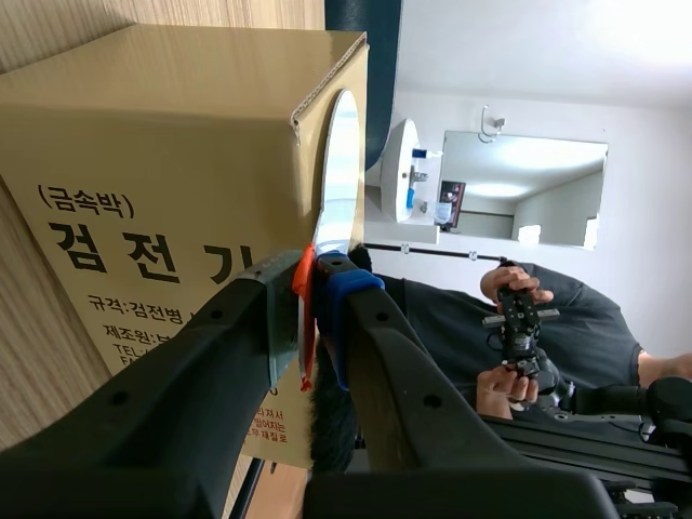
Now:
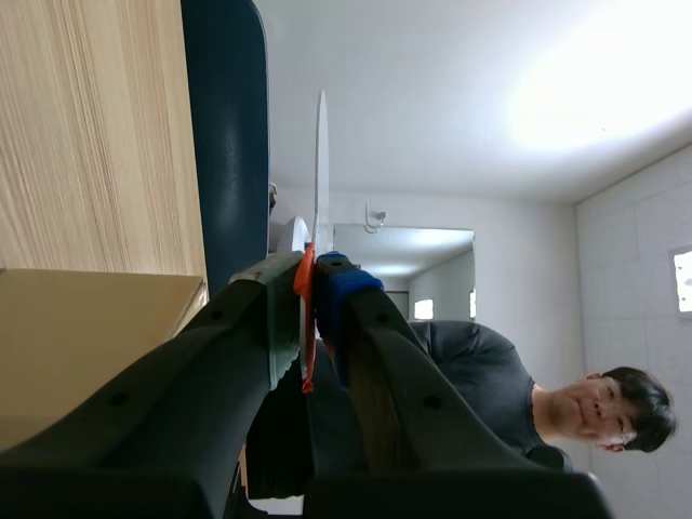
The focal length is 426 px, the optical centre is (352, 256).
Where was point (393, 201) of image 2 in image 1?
[516, 106]
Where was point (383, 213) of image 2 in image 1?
[501, 120]
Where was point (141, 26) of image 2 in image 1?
out of view
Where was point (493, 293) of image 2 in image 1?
[618, 221]
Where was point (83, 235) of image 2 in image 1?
[215, 20]
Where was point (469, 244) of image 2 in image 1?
[600, 162]
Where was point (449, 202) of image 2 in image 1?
[582, 113]
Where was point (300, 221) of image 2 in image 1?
[410, 124]
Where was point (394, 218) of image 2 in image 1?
[514, 126]
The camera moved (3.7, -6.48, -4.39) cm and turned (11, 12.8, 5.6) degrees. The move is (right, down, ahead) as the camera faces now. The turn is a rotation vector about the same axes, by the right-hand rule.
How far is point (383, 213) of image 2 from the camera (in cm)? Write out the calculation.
Same point in image 1: (501, 120)
Lens distortion: small
With the camera's turn undone = (501, 120) rotated by (-11, -12.8, -5.6) degrees = (388, 202)
Parallax in y = 202 − 213 = -11 px
Pixels from centre = 202 − 256 = -54 px
Depth = (focal length × move down − pixels from centre × move ahead) ÷ parallax = (426 × (-6.48) − (-54) × (-4.39)) ÷ (-11) = (-2760.48 − 237.06) ÷ (-11) = -2997.54 ÷ (-11) = 272.5 cm
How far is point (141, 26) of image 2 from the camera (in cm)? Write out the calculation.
Same point in image 1: out of view, so can't triangulate
Depth by eye ≈ 35.5 cm
